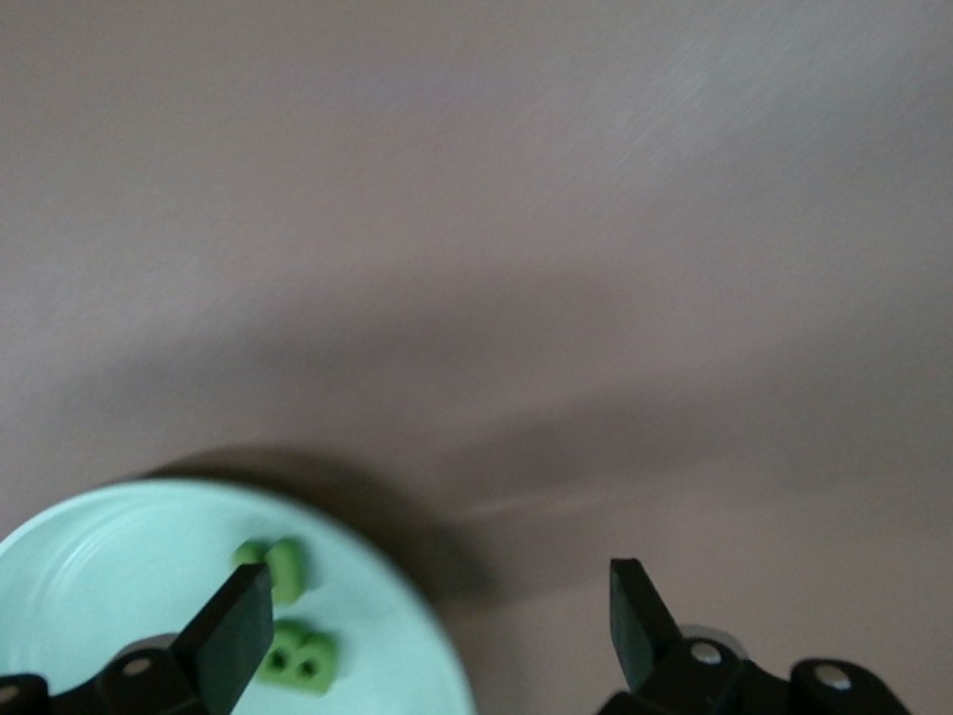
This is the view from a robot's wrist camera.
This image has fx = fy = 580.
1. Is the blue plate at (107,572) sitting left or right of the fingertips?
left
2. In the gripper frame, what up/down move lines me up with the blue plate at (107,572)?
down: 3.0 centimeters
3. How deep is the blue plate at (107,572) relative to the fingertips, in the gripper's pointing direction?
5.6 centimeters
